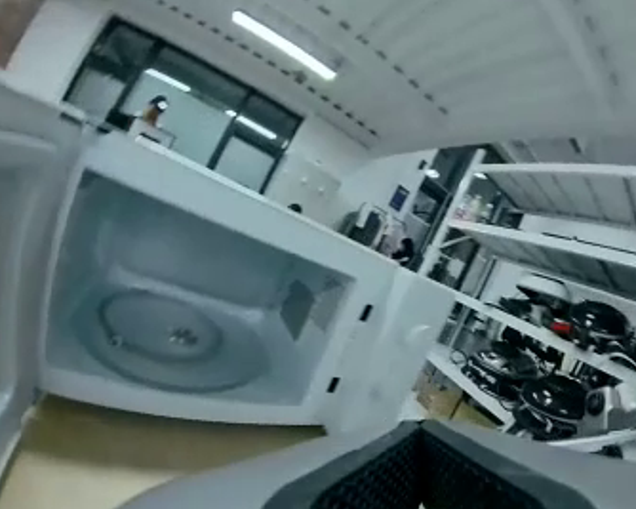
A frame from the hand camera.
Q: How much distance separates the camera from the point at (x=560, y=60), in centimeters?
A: The point at (x=560, y=60) sits about 146.8 cm away.
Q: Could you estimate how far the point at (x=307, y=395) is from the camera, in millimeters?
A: It's roughly 353 mm from the lens.
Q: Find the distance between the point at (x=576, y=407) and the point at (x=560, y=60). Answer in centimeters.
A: Close to 243.1 cm.
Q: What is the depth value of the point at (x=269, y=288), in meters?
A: About 0.577 m.
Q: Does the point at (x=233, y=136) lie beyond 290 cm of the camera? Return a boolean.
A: true
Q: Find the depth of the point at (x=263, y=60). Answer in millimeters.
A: The point at (x=263, y=60) sits about 4399 mm away.
